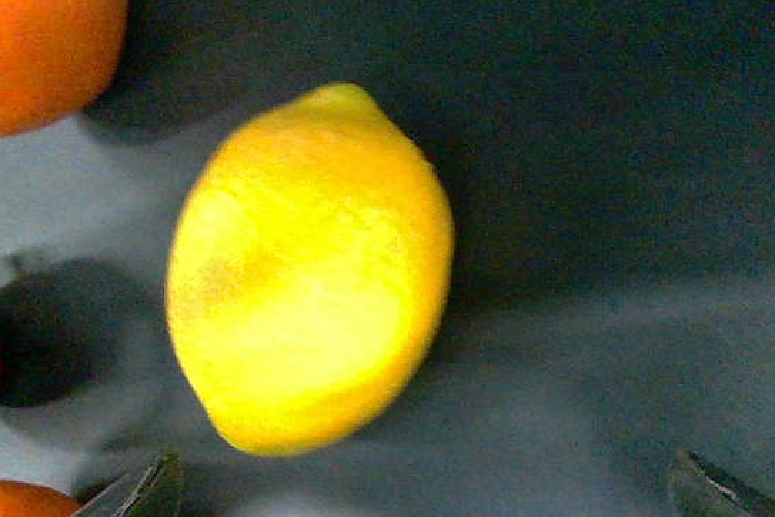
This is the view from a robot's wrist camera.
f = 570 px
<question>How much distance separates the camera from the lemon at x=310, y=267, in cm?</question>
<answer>11.3 cm</answer>
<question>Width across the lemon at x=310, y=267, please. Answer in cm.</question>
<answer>7.1 cm</answer>
